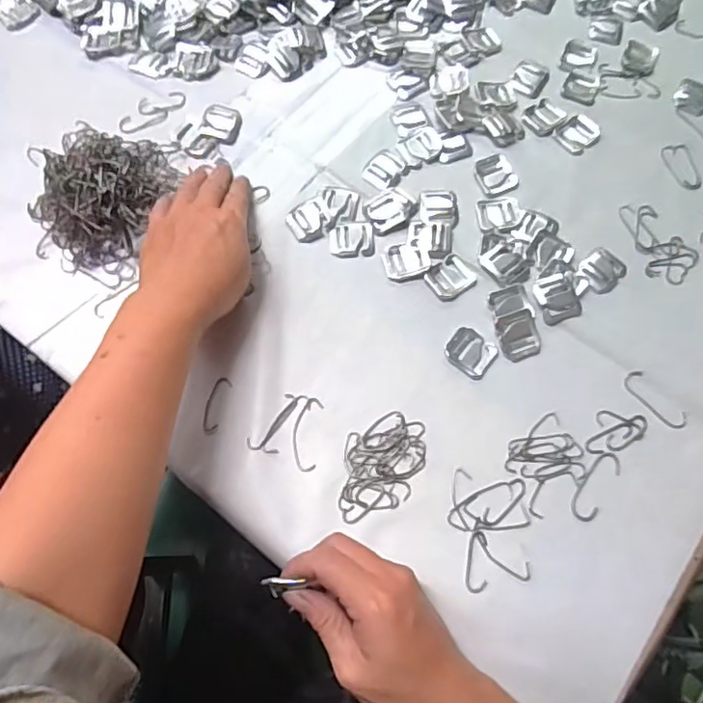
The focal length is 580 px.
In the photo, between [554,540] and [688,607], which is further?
[688,607]

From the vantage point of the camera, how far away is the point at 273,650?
1.528 ft

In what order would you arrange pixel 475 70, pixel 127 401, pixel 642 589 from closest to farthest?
pixel 127 401, pixel 642 589, pixel 475 70

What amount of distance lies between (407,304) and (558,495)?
176mm

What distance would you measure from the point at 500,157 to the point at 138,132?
0.310m

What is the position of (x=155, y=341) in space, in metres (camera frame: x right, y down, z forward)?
(-0.113, -0.005, 0.342)

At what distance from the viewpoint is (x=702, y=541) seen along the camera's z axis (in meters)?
0.378

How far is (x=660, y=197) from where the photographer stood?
1.567 ft

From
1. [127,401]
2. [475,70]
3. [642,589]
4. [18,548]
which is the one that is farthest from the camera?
[475,70]

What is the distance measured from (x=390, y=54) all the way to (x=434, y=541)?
0.430m

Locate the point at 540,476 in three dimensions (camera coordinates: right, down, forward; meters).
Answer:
(0.131, 0.087, 0.394)

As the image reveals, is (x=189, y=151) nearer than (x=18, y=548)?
No

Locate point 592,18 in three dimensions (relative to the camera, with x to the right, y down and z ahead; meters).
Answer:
(0.236, -0.324, 0.563)

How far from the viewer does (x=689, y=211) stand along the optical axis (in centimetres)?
47.3

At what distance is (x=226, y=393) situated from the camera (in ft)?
1.383

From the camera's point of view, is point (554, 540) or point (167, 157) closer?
point (554, 540)

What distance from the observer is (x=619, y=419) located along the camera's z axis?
1.340 ft

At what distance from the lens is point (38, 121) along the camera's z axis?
20.35 inches

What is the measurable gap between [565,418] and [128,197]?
369 millimetres

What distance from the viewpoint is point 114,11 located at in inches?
21.93

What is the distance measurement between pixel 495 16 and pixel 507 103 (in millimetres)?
108

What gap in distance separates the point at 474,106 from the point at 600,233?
0.159 meters

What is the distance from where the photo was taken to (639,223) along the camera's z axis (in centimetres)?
47.1
